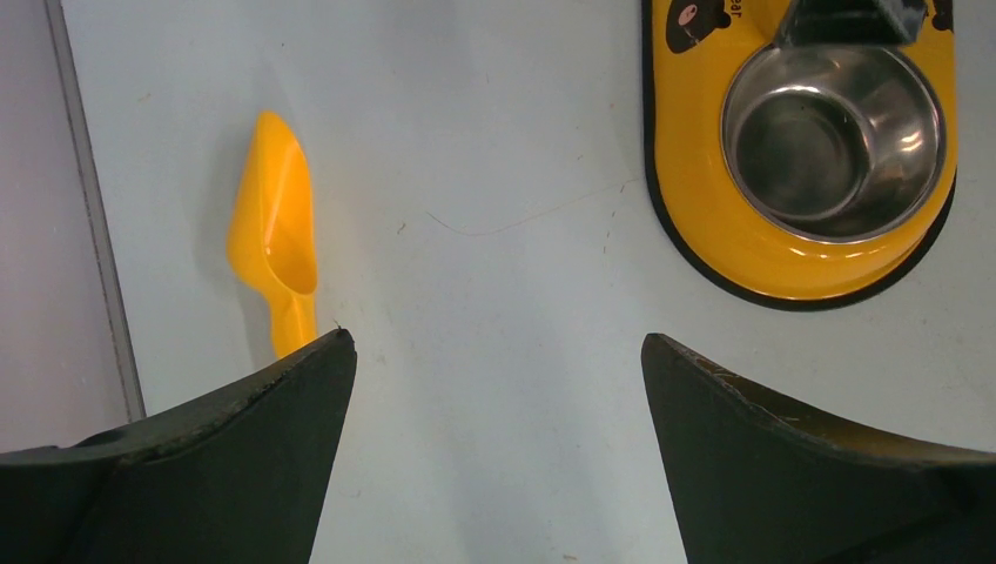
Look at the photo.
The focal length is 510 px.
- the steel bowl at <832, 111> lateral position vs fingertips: 0.232 meters right
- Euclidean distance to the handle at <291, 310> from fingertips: 0.209 meters
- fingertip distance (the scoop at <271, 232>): 0.223 meters
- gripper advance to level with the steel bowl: 0.229 meters
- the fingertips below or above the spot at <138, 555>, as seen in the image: above
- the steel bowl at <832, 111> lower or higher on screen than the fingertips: higher
